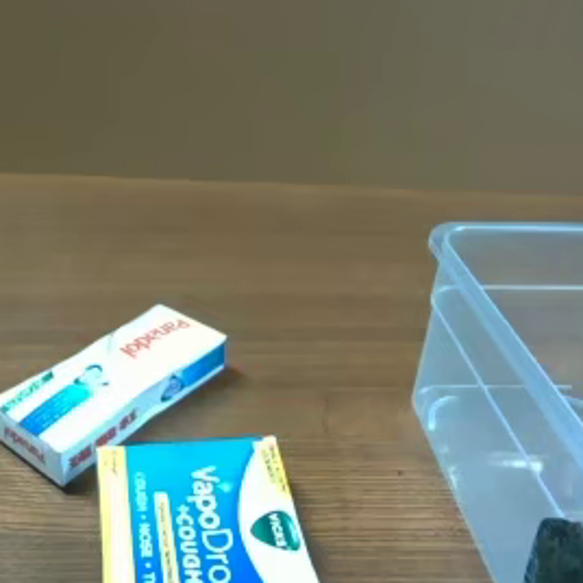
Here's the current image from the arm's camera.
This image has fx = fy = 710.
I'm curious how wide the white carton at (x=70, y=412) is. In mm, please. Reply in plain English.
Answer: About 47 mm, judging by the image.
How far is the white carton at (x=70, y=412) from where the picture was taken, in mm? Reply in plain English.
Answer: 323 mm, roughly.
